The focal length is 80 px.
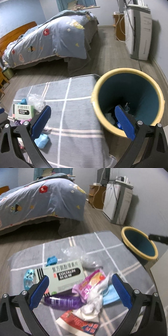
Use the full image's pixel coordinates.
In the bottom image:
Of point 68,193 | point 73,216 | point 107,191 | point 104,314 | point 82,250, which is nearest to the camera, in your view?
point 104,314

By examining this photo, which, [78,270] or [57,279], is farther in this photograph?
[78,270]

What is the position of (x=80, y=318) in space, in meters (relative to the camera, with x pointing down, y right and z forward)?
(0.155, -0.005, 0.136)

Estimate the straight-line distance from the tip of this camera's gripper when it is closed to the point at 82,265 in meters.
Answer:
0.113

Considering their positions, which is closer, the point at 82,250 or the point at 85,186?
the point at 82,250

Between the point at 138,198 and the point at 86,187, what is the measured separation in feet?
8.036

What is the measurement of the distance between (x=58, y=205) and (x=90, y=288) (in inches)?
23.12

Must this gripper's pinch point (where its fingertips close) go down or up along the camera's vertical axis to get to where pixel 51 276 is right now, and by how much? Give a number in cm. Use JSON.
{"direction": "down", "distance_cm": 2.3}

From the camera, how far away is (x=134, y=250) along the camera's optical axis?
11.60 inches

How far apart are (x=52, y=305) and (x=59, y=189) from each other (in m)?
0.692

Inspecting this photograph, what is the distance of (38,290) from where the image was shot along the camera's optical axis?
0.228 ft

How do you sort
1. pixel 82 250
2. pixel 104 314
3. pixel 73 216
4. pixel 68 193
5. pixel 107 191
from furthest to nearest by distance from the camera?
pixel 107 191 → pixel 73 216 → pixel 68 193 → pixel 82 250 → pixel 104 314

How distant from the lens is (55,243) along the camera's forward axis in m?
0.321

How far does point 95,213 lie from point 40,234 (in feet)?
3.062

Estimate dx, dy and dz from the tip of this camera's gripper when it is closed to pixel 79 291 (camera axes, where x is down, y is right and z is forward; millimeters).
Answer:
(58, -5, 47)

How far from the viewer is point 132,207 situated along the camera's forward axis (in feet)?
2.758

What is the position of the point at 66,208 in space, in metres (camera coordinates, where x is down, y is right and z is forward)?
(-0.336, -0.132, 0.542)

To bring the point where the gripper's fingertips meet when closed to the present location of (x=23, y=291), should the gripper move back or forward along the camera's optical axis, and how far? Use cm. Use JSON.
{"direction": "back", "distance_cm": 7.2}

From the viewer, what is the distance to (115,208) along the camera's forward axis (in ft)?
2.795

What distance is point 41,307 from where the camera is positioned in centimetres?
15.5

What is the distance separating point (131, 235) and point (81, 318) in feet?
1.734

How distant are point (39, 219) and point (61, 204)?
0.839ft

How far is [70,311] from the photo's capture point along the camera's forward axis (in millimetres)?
149

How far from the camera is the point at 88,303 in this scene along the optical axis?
16.1 cm

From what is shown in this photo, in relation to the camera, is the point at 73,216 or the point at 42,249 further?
the point at 73,216

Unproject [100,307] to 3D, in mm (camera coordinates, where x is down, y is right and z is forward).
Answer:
(130, 40, 149)

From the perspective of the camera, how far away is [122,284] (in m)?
0.078
